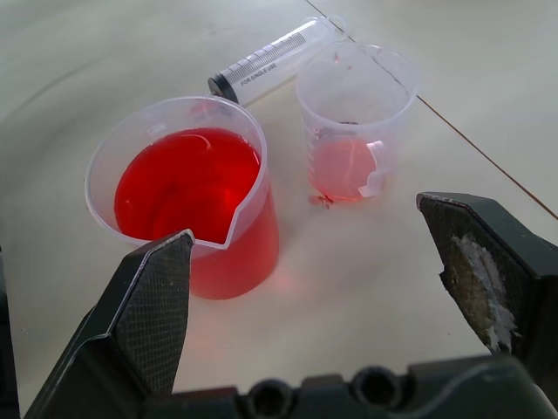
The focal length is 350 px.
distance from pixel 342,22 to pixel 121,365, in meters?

0.377m

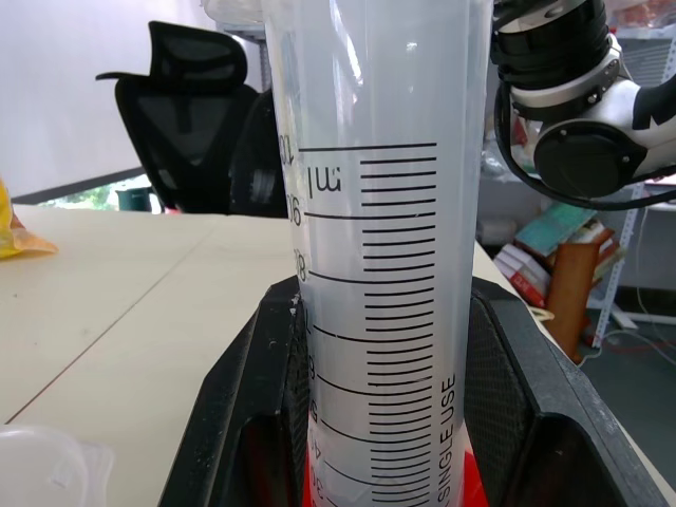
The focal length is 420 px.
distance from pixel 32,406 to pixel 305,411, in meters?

0.268m

